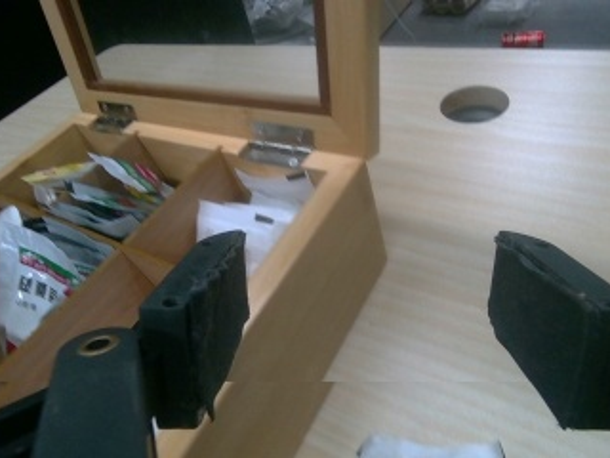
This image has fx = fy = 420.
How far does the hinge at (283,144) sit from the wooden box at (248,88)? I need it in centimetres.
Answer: 3.6
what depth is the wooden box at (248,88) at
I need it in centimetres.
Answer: 21.0
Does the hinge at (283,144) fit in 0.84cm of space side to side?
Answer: Nope.
